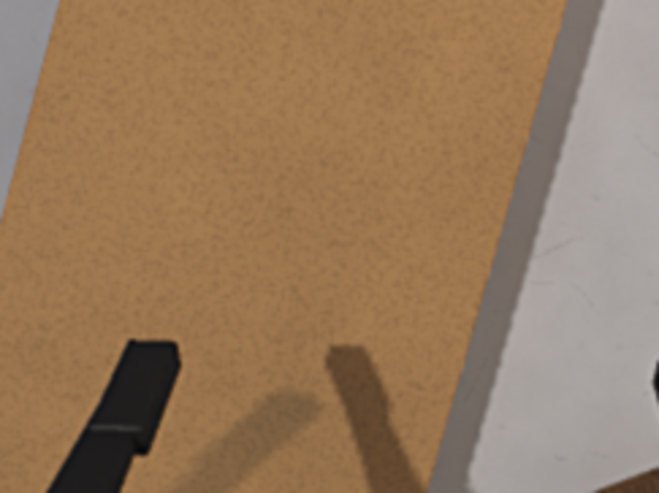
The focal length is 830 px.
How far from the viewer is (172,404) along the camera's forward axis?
252mm

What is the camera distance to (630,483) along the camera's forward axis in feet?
0.91

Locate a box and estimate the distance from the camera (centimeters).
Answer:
(269,166), 24.4 centimeters

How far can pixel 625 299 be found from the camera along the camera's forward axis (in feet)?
0.90

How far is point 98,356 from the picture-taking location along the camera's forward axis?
253mm

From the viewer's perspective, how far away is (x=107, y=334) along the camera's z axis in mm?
252

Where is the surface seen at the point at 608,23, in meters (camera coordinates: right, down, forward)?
(0.094, -0.075, 0.267)

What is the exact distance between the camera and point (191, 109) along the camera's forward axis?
9.61 inches

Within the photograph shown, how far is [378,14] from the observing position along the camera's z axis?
237 millimetres

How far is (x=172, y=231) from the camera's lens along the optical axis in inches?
9.75
